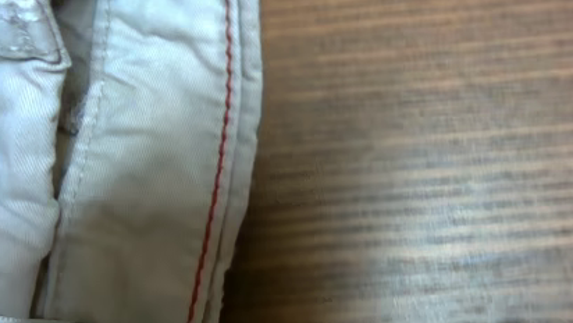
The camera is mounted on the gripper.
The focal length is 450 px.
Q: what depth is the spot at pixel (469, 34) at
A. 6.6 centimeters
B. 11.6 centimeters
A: B.
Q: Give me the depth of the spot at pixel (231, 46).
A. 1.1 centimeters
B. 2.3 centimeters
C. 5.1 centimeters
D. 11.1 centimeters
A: D.
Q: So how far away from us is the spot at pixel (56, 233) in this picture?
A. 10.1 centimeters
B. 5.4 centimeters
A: A.
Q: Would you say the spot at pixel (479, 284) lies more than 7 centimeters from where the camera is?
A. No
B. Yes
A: B.
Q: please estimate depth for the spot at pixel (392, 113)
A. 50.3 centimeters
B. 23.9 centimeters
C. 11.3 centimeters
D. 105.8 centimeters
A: C.
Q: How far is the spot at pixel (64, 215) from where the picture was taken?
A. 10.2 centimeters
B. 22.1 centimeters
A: A.
